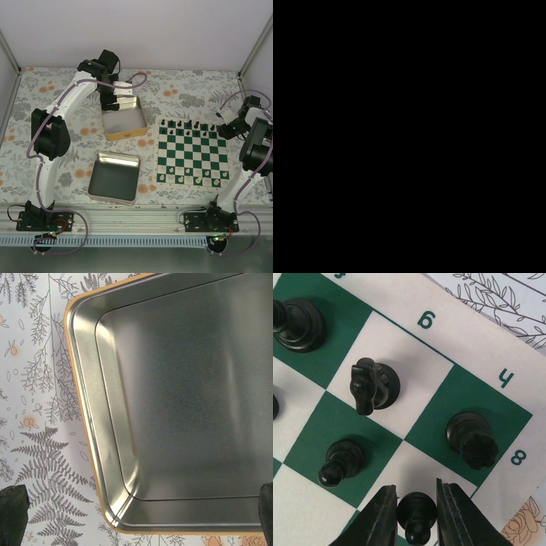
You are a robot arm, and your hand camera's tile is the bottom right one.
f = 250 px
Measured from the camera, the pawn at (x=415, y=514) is 3.5 inches away.
